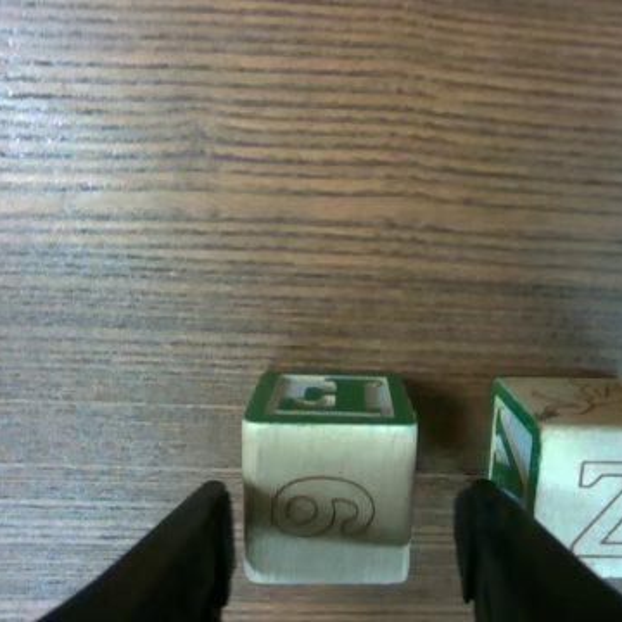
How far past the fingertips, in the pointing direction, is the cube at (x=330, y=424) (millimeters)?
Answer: 6 millimeters.
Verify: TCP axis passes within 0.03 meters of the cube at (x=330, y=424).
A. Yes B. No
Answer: A
